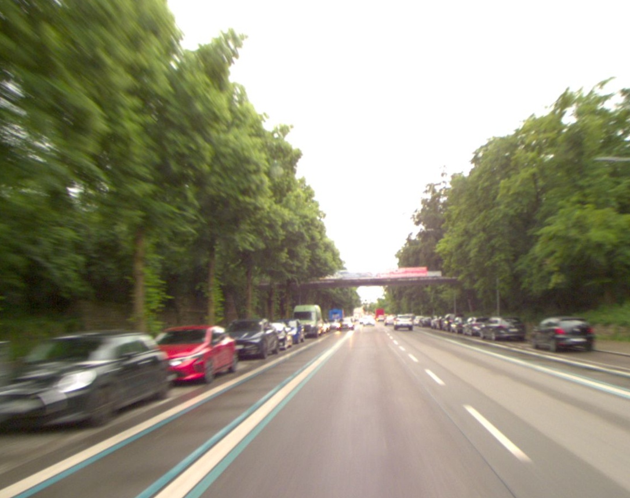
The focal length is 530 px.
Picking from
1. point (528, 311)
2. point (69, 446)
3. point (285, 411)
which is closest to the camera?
point (69, 446)

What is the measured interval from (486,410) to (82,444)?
247 inches

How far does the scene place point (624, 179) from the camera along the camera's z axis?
3029 centimetres

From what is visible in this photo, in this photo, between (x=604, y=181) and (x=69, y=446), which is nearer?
(x=69, y=446)

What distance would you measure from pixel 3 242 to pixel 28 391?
11689mm

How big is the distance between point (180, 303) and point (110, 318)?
9900mm

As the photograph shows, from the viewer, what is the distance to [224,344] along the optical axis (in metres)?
14.8

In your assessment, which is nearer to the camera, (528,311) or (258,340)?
(258,340)

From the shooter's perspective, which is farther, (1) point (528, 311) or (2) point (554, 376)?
(1) point (528, 311)

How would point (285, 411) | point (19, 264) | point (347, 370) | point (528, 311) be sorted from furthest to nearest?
point (528, 311)
point (19, 264)
point (347, 370)
point (285, 411)

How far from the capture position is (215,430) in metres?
7.90

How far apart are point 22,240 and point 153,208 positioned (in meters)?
7.13

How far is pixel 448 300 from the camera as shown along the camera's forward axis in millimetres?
67514

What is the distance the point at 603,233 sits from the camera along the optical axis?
25.1 metres

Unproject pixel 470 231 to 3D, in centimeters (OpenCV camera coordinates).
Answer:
(1128, -120, 3719)

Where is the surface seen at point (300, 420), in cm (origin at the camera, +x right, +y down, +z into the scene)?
(-20, 276, 823)

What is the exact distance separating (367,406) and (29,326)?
52.3ft

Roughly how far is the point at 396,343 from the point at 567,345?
10.8m

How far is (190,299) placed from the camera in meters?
39.0

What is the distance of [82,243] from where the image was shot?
24.8m

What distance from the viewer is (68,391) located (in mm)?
7636

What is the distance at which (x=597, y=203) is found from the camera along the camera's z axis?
93.2ft

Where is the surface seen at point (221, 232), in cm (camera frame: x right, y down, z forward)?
(-410, -61, 2488)
